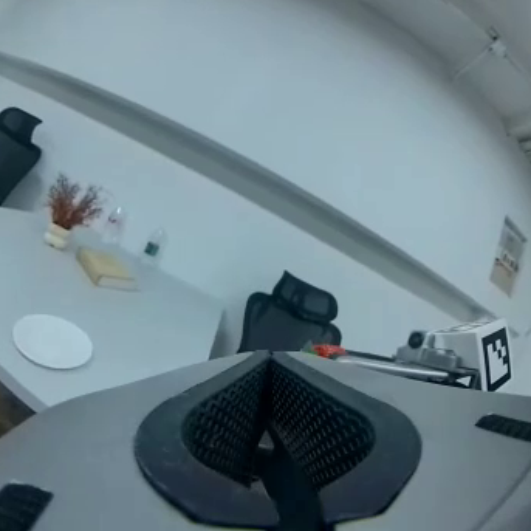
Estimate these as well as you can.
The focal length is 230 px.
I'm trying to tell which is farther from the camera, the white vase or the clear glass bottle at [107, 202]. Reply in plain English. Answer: I'd go with the clear glass bottle.
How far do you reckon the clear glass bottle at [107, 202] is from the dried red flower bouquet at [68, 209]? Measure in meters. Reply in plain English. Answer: Approximately 0.520 m.
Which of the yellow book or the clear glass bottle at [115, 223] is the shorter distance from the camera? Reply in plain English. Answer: Pretty sure it's the yellow book.
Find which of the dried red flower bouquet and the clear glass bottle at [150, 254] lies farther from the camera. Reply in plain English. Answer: I'd go with the clear glass bottle.
